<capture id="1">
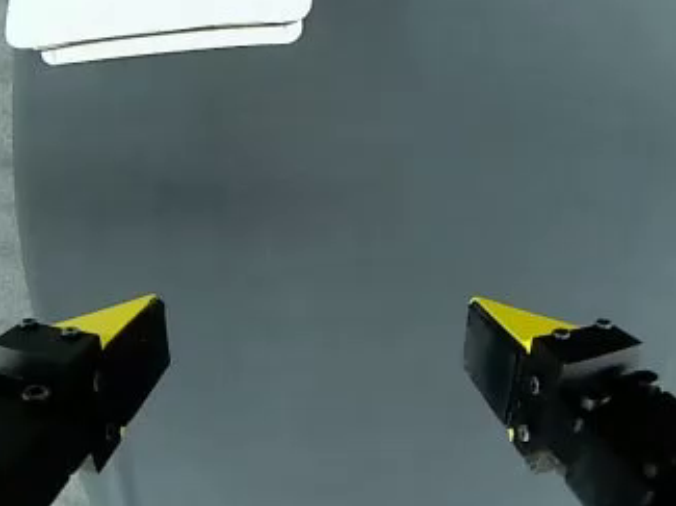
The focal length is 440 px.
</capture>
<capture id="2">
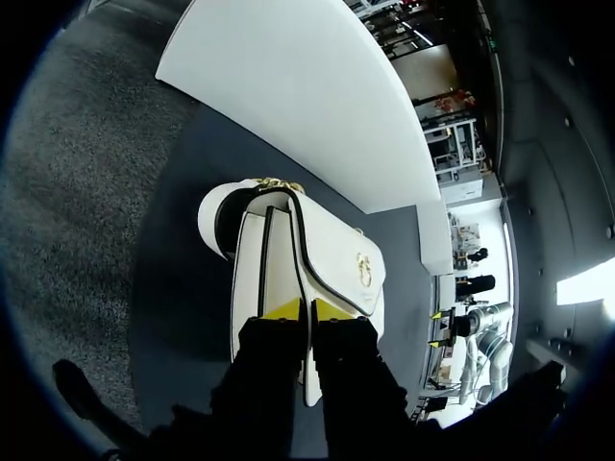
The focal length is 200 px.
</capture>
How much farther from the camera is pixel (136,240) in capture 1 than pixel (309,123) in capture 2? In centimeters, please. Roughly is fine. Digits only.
14
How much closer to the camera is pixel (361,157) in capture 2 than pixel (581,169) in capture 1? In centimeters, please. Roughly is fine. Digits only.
10
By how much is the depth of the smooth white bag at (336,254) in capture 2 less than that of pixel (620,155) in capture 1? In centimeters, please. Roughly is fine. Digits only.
19
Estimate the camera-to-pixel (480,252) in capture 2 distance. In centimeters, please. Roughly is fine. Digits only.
353
